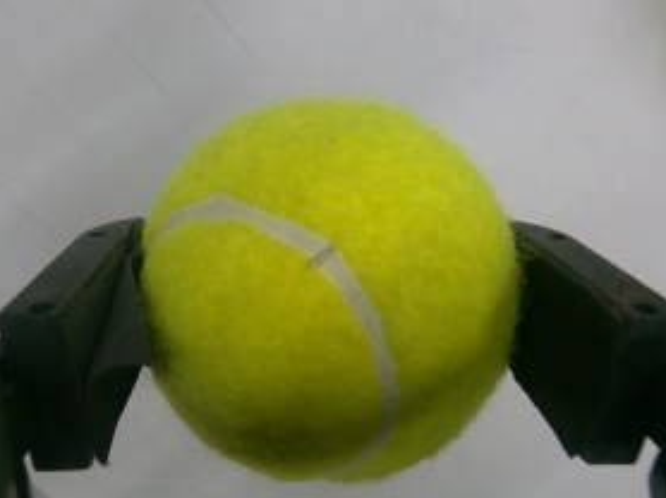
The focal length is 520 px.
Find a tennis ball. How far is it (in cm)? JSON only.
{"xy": [327, 281], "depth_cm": 6.0}
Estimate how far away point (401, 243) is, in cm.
6.2
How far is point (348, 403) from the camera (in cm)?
6.5
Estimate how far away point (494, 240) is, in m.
0.07
